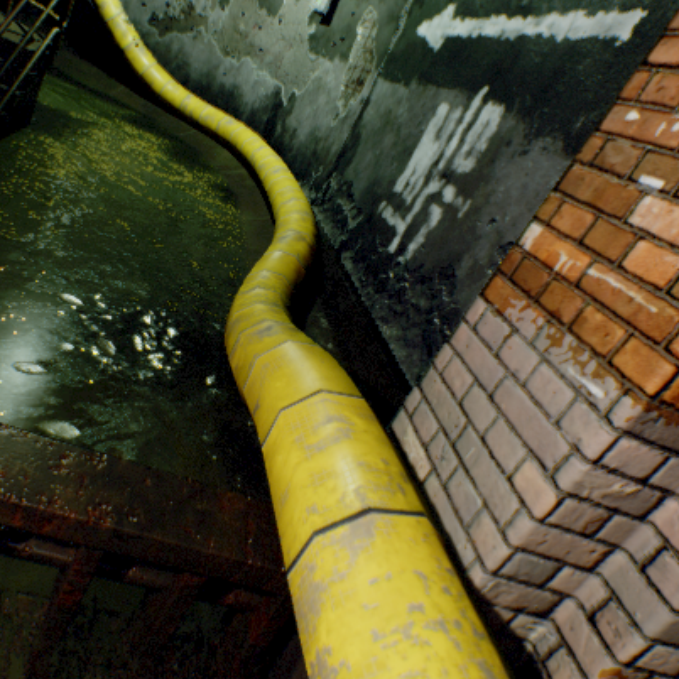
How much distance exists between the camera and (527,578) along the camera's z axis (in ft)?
4.82

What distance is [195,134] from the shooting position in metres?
8.50

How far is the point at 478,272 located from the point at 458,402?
1495 mm

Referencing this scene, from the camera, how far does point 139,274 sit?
422cm

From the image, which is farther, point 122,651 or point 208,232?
point 208,232

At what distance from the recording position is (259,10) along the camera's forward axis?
8116mm

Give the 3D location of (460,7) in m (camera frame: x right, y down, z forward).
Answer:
(0.94, -2.68, 4.27)

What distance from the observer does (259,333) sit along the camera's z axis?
99.3 inches

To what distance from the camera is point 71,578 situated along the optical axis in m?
1.47

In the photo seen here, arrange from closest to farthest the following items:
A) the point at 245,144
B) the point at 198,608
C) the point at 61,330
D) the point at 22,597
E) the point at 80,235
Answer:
the point at 22,597
the point at 198,608
the point at 61,330
the point at 80,235
the point at 245,144

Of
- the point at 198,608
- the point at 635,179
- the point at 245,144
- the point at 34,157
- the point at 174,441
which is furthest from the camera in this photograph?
the point at 245,144

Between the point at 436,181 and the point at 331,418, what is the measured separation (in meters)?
2.61

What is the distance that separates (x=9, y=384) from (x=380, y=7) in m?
5.87

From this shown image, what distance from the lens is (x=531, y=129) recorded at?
119 inches

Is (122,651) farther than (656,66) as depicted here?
Yes

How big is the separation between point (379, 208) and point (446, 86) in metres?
1.05

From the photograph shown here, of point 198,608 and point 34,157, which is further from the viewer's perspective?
point 34,157

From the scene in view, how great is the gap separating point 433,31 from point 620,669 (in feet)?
15.6

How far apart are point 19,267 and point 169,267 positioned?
3.93 ft

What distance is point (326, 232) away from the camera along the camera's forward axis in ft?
18.0

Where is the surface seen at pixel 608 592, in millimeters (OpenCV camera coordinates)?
(632, 598, 1474)

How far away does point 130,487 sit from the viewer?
4.98 ft

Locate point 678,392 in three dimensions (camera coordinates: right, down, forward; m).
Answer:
(0.68, 0.10, 1.24)
